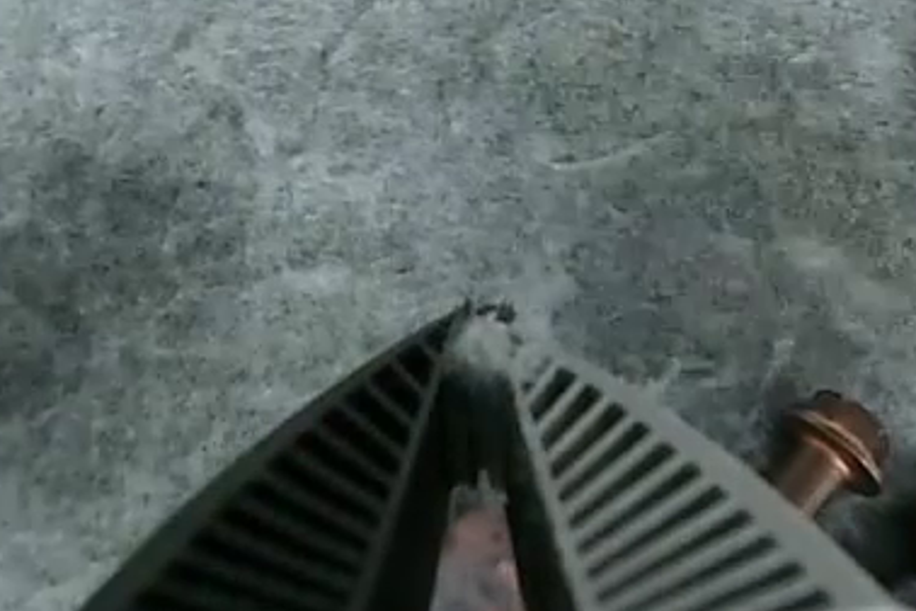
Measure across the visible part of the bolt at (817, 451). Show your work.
True size ≈ 1.8 cm
Edges: (781, 434), (882, 481)
Size in the image = sqrt((882 - 781)^2 + (481 - 434)^2) = 111 px
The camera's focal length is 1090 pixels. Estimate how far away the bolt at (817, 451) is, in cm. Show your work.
Distance = focal length * true size / size in the image = 1090 * 1.8 / 111 = 17.7 cm
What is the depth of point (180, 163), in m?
0.187
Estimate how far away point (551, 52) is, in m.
0.209
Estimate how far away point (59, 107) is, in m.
0.186
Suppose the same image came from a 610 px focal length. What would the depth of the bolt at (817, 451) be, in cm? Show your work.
Distance = focal length * true size / size in the image = 610 * 1.8 / 111 = 9.9 cm
